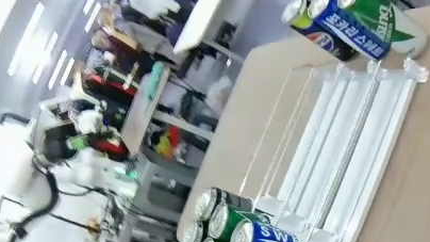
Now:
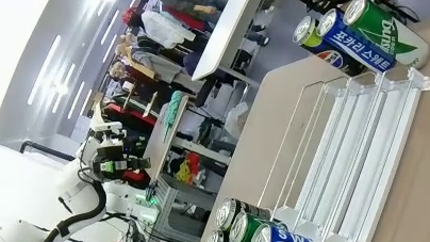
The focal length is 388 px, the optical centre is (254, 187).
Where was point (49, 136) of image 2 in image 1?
[29, 107]
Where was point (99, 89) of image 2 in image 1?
[81, 58]
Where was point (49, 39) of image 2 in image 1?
[31, 8]
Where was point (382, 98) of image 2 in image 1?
[374, 87]
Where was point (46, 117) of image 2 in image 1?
[27, 87]
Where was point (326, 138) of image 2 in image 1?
[312, 124]
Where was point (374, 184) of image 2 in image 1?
[362, 179]
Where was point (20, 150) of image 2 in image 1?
[0, 122]
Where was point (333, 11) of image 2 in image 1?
out of view
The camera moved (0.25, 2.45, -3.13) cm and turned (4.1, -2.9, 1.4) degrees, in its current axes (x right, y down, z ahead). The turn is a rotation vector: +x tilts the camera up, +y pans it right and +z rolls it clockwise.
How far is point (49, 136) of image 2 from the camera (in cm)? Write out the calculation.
In image 1: (29, 107)
Lens distortion: too large to triangulate
Depth by eye ≈ 470.5 cm
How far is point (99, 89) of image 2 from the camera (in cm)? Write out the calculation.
In image 1: (81, 58)
Lens distortion: too large to triangulate
Depth by eye ≈ 501.2 cm
